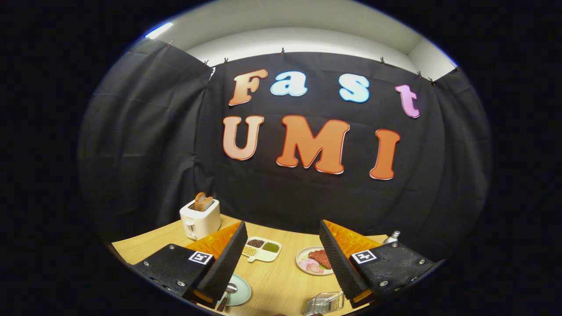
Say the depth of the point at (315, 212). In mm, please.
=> Depth: 776 mm.
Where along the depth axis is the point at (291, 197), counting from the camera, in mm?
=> I'd say 806 mm.
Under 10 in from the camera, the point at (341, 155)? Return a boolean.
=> False
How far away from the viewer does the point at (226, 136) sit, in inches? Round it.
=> It's 35 in away.
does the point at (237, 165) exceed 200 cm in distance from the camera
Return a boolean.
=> False
